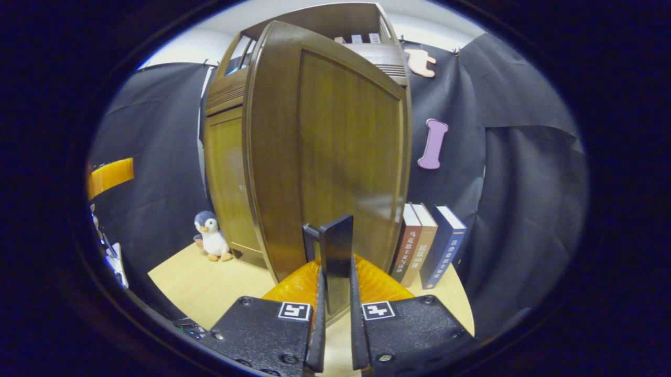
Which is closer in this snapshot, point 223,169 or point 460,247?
point 223,169

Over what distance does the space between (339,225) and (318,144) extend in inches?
2.97

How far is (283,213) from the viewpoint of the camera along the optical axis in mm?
123

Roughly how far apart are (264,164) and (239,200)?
1.288 ft

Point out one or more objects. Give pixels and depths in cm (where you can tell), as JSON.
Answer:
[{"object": "pale wooden tabletop", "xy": [209, 288]}, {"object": "toy penguin", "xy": [209, 235], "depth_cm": 50.8}]

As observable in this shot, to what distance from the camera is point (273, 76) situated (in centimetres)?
8.2

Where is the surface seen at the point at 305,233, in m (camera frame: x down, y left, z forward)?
(0.040, 0.026, 0.138)

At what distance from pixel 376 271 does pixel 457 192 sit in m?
0.92

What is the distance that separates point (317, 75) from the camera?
108mm

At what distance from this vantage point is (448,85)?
58.9cm

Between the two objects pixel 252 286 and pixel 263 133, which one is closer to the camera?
pixel 263 133

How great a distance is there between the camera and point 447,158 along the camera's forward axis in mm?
726

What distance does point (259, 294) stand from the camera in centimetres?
40.6

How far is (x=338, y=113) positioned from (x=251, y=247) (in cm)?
53.5

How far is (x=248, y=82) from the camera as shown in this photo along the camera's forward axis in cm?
7.4

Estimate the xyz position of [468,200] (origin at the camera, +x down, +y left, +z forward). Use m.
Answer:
(0.055, -0.770, 0.754)

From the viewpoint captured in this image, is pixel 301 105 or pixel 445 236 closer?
pixel 301 105

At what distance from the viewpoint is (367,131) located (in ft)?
0.62
